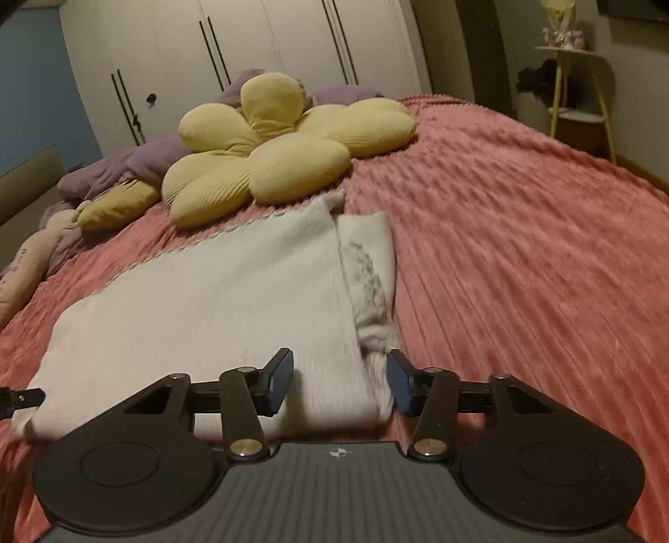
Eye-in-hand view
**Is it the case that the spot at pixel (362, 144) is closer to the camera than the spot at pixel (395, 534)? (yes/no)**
No.

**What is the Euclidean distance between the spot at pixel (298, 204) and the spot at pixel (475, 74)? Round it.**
369 centimetres.

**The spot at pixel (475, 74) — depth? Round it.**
276 centimetres.

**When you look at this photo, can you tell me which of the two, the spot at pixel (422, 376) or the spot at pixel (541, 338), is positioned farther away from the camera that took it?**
The spot at pixel (541, 338).

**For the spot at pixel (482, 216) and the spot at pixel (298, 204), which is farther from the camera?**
The spot at pixel (298, 204).

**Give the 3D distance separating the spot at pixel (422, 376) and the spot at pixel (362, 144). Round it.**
42 centimetres.

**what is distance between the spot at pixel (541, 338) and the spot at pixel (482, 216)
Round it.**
14 centimetres.

